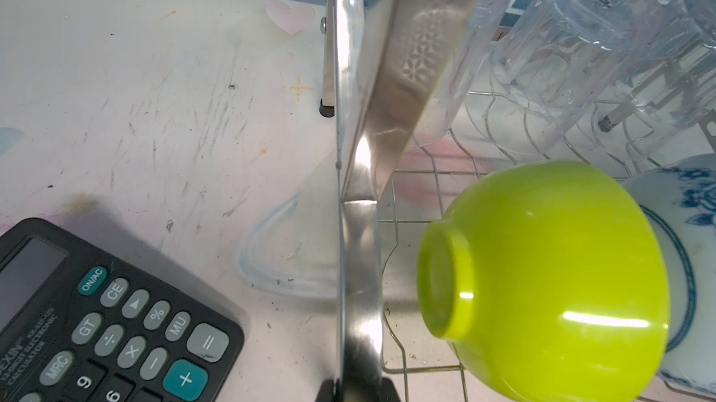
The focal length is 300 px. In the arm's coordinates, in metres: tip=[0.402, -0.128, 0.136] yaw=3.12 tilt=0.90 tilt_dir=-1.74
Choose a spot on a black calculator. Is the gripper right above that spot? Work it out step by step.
Black calculator: pixel (84, 361)
Spot straight below the gripper: (352, 392)
Error right in the image: about -0.135 m
Error up in the image: about 0.010 m
Image right, in the arm's axes = (cos(yaw), sin(yaw)) = (cos(3.12), sin(3.12)) = (-1.000, 0.022)
Image up, in the arm's axes = (-sin(yaw), cos(yaw)) = (-0.022, -1.000)
Move = error right * image right + error up * image up = -0.135 * (-1.000, 0.022) + 0.010 * (-0.022, -1.000) = (0.135, -0.013) m
New position = tip + move = (0.402, -0.128) + (0.135, -0.013) = (0.537, -0.141) m
Distance to move = sqrt(0.135^2 + (-0.013)^2) = 0.136 m
Lined up (within 0.02 m)? 0.136 >= 0.02, so no
